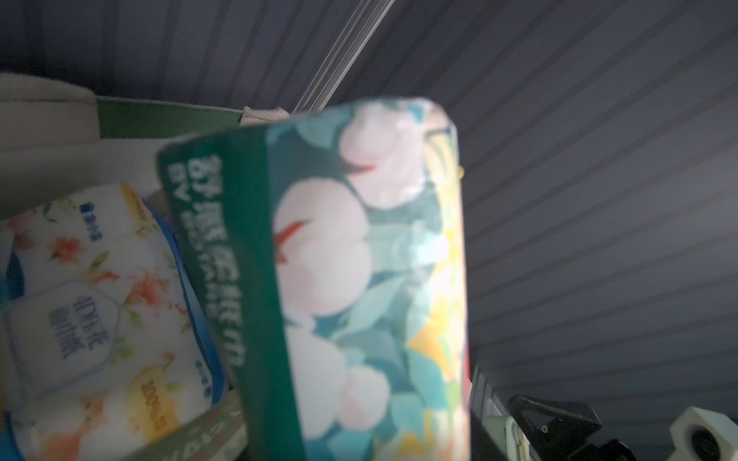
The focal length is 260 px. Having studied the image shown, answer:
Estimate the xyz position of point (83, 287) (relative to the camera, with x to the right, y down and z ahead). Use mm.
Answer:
(-142, 27, 128)

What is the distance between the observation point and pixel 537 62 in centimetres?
40.3

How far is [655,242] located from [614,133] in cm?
17.5

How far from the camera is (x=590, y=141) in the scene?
401 millimetres

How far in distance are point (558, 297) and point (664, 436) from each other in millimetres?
306

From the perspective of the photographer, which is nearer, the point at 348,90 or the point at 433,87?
the point at 433,87

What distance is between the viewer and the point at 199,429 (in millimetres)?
68

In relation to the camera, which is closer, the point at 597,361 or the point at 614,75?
the point at 614,75

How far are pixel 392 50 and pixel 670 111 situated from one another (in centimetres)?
43.3

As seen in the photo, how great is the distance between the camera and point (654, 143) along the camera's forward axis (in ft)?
1.208

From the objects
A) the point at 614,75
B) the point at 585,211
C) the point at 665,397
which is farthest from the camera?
the point at 665,397

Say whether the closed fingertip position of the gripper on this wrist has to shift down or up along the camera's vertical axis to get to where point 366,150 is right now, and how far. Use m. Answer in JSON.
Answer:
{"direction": "up", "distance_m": 0.065}

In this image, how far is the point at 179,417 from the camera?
0.129 metres

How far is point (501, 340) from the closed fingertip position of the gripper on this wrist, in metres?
0.602

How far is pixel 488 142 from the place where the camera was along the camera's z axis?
18.59 inches

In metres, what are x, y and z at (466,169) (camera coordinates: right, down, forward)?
(0.190, -0.111, 0.505)

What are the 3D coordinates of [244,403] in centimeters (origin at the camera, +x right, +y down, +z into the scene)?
(-3.0, 3.9, 6.2)

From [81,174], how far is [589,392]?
79.2cm

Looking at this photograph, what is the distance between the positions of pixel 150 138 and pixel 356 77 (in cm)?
49.1

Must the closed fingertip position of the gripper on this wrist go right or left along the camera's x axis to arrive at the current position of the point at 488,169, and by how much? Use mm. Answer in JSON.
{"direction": "right", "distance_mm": 225}

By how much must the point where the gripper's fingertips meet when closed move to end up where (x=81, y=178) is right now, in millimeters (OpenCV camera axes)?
(-165, -78, 53)

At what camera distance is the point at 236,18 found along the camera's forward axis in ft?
1.168

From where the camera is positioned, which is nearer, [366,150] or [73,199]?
[366,150]

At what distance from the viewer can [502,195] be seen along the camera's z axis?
0.488 meters

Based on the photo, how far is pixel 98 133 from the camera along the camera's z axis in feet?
0.443

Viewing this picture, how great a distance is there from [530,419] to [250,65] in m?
0.533

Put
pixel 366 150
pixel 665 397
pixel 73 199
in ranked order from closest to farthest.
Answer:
1. pixel 366 150
2. pixel 73 199
3. pixel 665 397
